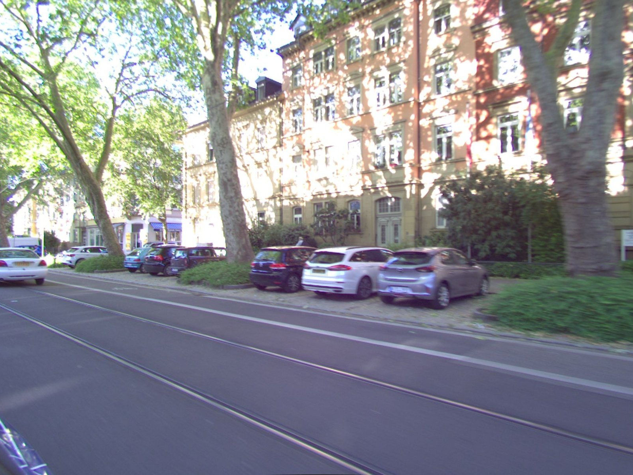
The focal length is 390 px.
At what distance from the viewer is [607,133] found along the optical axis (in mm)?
7136

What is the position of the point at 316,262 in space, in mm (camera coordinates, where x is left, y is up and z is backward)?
(-9, -686, -11043)

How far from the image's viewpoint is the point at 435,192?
18.3 m

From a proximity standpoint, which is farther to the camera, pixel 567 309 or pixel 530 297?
pixel 530 297

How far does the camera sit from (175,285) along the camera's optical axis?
51.6ft

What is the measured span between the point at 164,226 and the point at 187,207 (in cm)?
399

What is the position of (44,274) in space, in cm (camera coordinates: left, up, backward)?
(993, -130, -1449)

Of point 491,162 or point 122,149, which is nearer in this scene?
point 491,162

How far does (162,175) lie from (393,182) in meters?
22.4

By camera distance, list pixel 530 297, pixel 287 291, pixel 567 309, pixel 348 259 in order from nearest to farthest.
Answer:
1. pixel 567 309
2. pixel 530 297
3. pixel 348 259
4. pixel 287 291

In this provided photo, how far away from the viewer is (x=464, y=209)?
1707 centimetres

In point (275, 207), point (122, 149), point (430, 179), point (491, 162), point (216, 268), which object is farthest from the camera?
point (122, 149)

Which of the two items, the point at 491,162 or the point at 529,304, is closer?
the point at 529,304

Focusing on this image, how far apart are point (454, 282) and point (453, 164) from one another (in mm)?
12994

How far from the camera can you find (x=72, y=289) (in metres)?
14.3

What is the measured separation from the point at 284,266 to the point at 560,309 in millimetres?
7692

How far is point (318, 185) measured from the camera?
26.6 metres

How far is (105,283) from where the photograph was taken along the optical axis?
17307 millimetres

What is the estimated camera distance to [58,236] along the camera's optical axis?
217 ft

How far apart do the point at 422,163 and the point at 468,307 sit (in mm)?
14137

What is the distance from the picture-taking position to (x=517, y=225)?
1593cm

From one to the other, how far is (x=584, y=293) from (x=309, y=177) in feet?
70.3

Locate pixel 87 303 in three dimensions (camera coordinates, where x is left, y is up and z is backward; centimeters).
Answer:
(601, -167, -1041)
